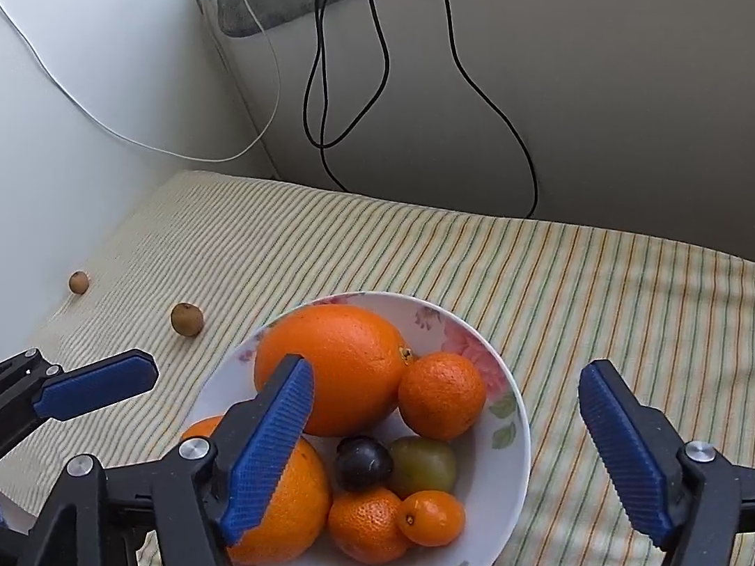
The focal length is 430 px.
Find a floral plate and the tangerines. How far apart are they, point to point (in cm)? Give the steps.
Floral plate: at (496, 514), depth ≈ 14.9 cm
Tangerines: at (440, 396), depth ≈ 16.8 cm
Offset in the image plane ≈ 5.3 cm
Depth offset = 16.8 − 14.9 = 1.9 cm
Total distance = √(offset in the image plane² + depth offset²) = √(5.3² + 1.9²) = 5.6 cm
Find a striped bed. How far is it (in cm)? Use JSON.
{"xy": [685, 314], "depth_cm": 22.0}
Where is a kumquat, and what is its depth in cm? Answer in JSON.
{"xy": [432, 516], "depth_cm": 14.1}
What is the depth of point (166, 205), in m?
0.429
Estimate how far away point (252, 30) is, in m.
0.438
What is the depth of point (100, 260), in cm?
39.3
